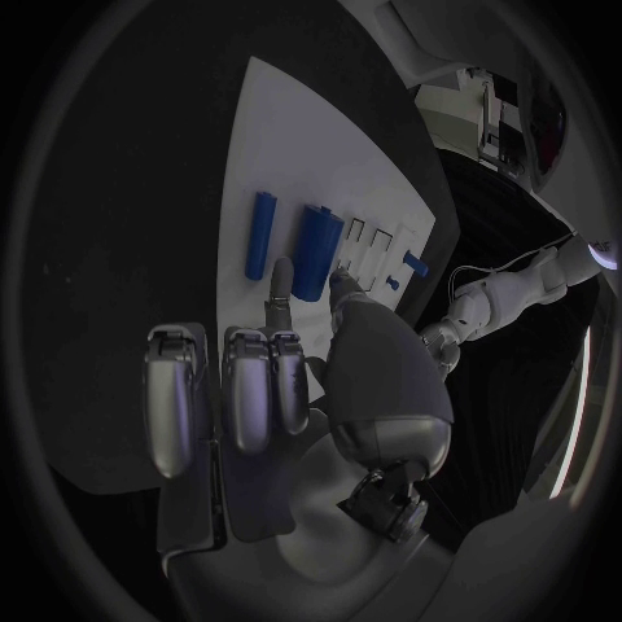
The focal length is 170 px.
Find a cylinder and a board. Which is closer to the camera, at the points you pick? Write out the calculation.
Cylinder: pixel (316, 250), depth: about 12.7 cm
Board: pixel (298, 143), depth: about 10.3 cm
Depths: 10.3 < 12.7
Closer: board
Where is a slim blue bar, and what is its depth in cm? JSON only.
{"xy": [259, 235], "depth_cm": 10.8}
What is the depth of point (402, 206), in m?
0.205
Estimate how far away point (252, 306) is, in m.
0.150
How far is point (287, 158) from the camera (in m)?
0.105
